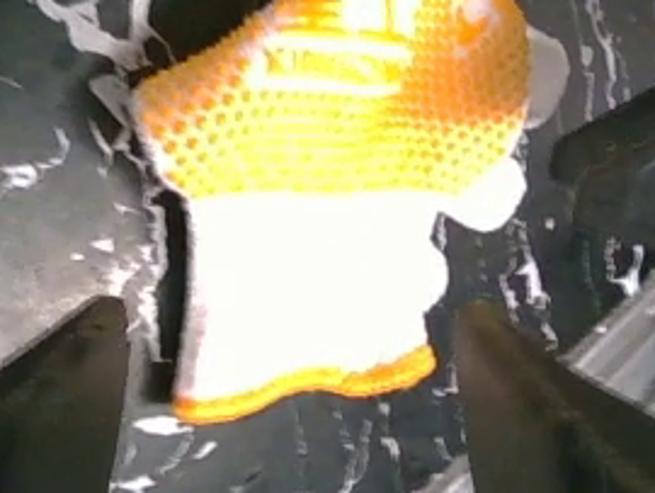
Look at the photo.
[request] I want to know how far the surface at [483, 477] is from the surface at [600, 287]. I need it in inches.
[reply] Around 9.8in, point to point.
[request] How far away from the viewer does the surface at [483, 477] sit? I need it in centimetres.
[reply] It's 12.8cm away.
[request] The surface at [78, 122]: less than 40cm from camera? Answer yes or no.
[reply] Yes.
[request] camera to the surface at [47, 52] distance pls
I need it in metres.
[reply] That's 0.193m.
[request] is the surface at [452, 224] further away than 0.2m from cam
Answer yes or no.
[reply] Yes.
